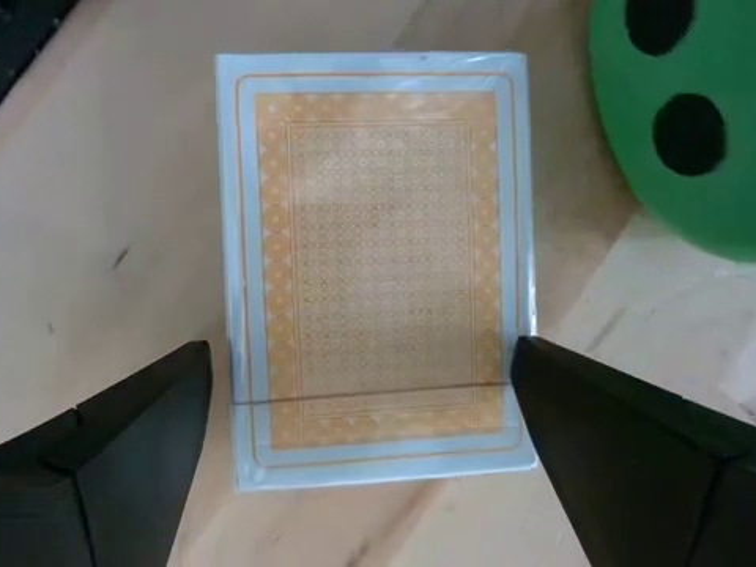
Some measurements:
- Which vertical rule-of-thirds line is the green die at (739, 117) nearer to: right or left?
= right
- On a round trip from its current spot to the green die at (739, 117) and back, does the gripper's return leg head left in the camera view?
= yes
